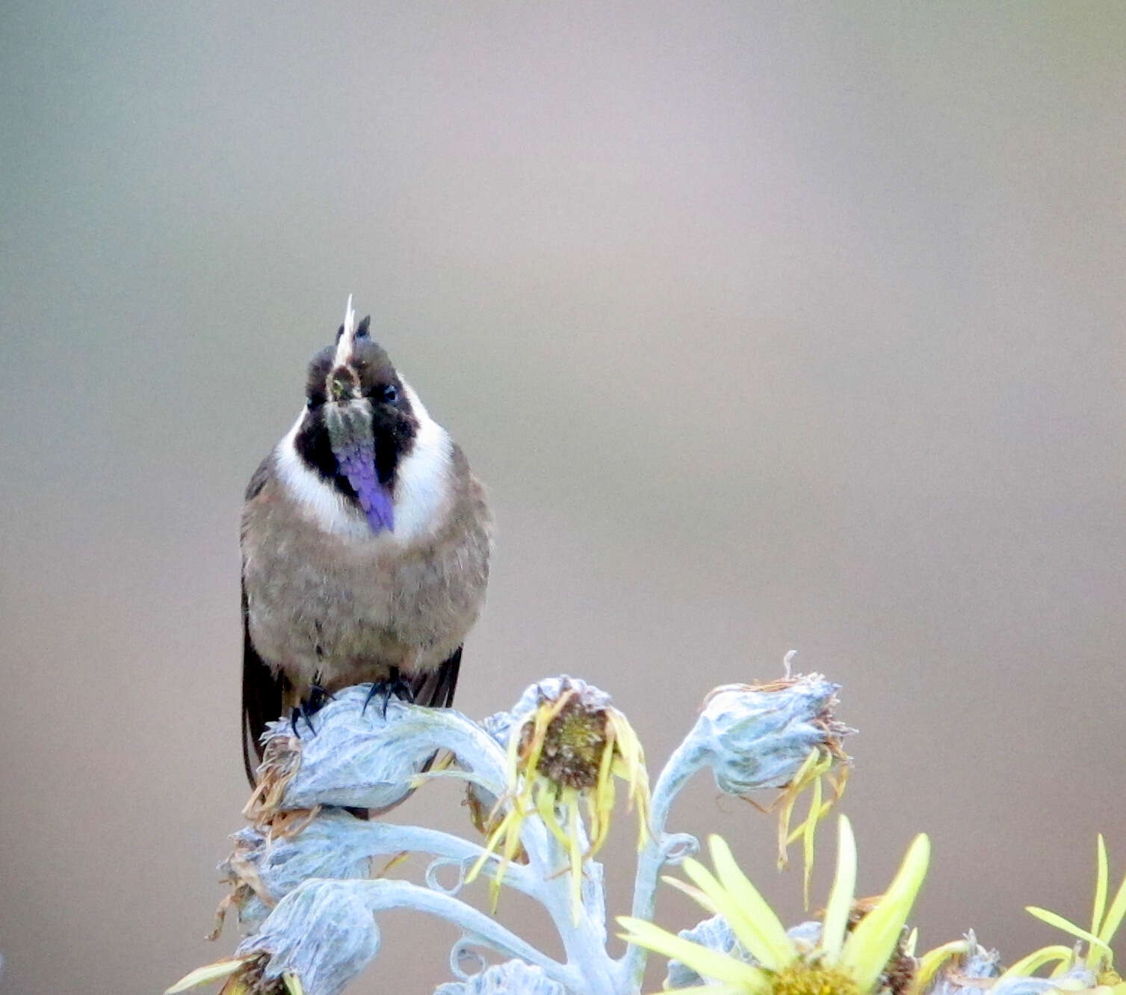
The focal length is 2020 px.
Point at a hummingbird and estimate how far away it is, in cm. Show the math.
Location: (359, 546)
Edges: (251, 783), (370, 317)
Apparent size = √((370 - 251)² + (783 - 317)²) = 481 px
Physical size ≈ 9.0 cm
Distance from the camera = focal length × physical size / apparent size = 2020 × 9.0 / 481 = 37.8 cm
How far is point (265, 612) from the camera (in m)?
0.39
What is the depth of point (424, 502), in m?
0.38
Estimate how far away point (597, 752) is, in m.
0.26
